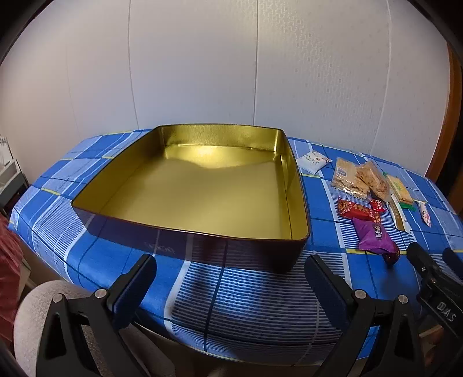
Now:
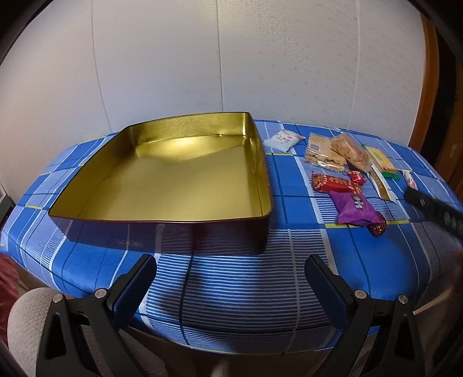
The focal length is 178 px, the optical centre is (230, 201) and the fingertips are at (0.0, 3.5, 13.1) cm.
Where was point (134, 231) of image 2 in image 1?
[165, 237]
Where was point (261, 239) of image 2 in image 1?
[291, 260]
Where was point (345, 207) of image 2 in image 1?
[366, 235]
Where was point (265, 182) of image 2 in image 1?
[300, 206]
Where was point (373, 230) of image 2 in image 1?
[387, 258]
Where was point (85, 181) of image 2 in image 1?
[111, 176]
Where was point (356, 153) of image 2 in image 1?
[379, 182]
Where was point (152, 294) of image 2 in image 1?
[178, 300]
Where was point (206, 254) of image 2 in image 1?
[235, 267]
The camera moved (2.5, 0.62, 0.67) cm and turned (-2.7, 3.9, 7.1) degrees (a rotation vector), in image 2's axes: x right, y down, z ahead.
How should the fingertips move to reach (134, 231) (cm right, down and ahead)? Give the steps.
Match in image 1: (165, 237)
Lens distortion: too large to triangulate
Depth by eye: about 13.8 cm
Right of the camera: about -8.4 cm
Down from the camera: about 2.6 cm
From the fingertips = (right, down, depth) - fingertips = (-8.4, 2.6, 13.8) - (0.0, 3.5, 13.1) = (-8.4, -0.9, 0.7) cm
If I closed now, would that point be between the fingertips? no
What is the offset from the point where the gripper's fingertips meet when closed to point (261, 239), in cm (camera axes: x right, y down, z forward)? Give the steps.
Match in image 1: (291, 260)
Lens distortion: too large to triangulate
Depth by eye: about 14.8 cm
Right of the camera = (x - centre x) * depth / focal length = (261 - 230) * 14.8 / 178 = 2.6 cm
Down from the camera = (y - centre y) * depth / focal length = (239 - 201) * 14.8 / 178 = 3.2 cm
From the fingertips = (right, down, depth) - fingertips = (2.6, 3.2, 14.8) - (0.0, 3.5, 13.1) = (2.6, -0.3, 1.7) cm
If I closed now, would that point be between the fingertips? no
